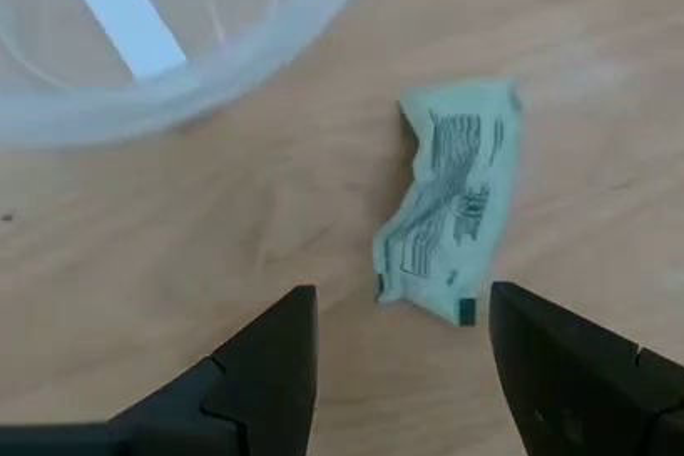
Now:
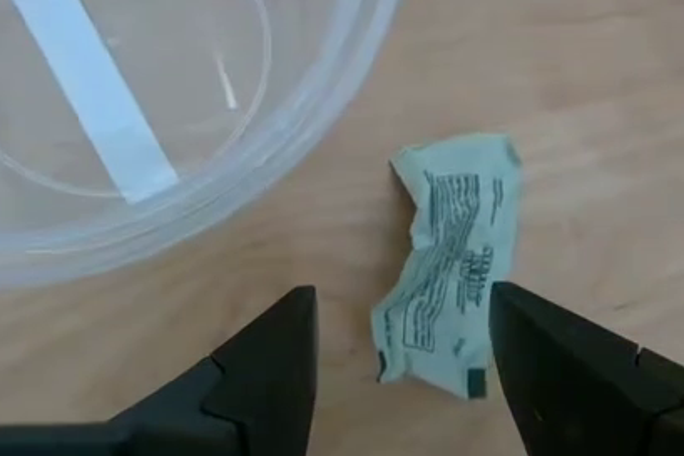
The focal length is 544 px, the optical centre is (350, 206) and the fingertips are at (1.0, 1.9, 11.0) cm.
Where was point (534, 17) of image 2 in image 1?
out of view
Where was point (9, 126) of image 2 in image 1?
[37, 39]
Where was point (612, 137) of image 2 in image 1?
[610, 28]
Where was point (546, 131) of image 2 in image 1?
[545, 25]
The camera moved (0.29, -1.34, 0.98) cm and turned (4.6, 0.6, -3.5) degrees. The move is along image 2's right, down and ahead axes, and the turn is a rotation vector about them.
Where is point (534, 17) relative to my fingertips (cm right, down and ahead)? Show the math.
Same point in image 1: out of view, so can't triangulate
Depth: about 13.5 cm
Right of the camera = (x - centre x) * depth / focal length = (534 - 350) * 13.5 / 544 = 4.6 cm
Down from the camera = (y - centre y) * depth / focal length = (17 - 206) * 13.5 / 544 = -4.7 cm
Offset = (right, down, depth) - fingertips = (4.6, -4.7, 13.5) - (1.0, 1.9, 11.0) = (3.6, -6.6, 2.5) cm
Would the fingertips close on that exact spot? no
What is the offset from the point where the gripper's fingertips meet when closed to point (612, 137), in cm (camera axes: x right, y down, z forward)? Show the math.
Same point in image 1: (610, 28)
Lens distortion: small
Corrected for the turn = (610, 28) rotated by (-4.6, -0.6, 3.5) degrees = (606, 91)
Shift in y = 91 - 137 = -46 px
Pixels from centre = 91 - 206 = -115 px
Depth = (focal length * move down - pixels from centre * move ahead) / shift = (544 * (-1.34) - (-115) * 0.98) / (-46) = (-728.96 - (-112.7)) / (-46) = -616.26 / (-46) = 13.4 cm
Right of the camera = (x - centre x) * depth / focal length = (612 - 350) * 13.4 / 544 = 6.5 cm
Down from the camera = (y - centre y) * depth / focal length = (137 - 206) * 13.4 / 544 = -1.7 cm
Offset = (right, down, depth) - fingertips = (6.5, -1.7, 13.4) - (1.0, 1.9, 11.0) = (5.5, -3.6, 2.4) cm
Would the fingertips close on that exact spot? no
